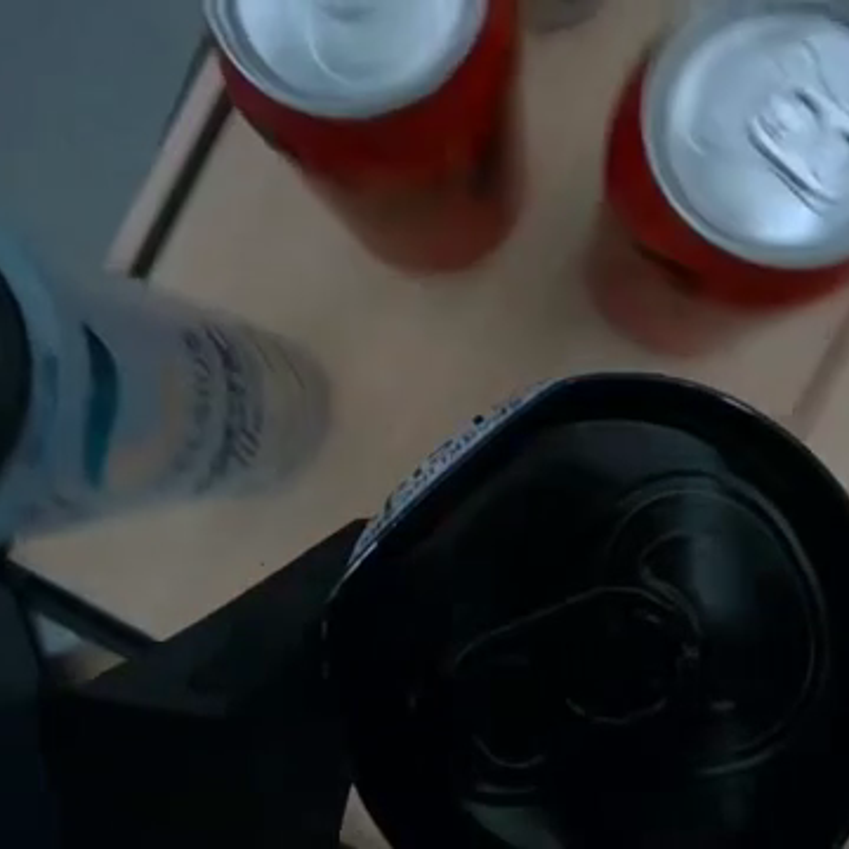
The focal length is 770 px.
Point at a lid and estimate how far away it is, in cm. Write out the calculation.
Position in the image: (343, 57)
Edge pixels: (229, 58), (463, 58)
Size in pixels = 463 - 229 = 234 px
Actual size ≈ 4.4 cm
Depth = focal length * actual size / size in pixels = 770 * 4.4 / 234 = 14.5 cm
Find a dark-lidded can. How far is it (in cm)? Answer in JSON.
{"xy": [12, 402], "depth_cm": 11.3}
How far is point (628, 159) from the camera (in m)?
0.148
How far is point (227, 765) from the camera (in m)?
0.055
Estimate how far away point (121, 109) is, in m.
1.178
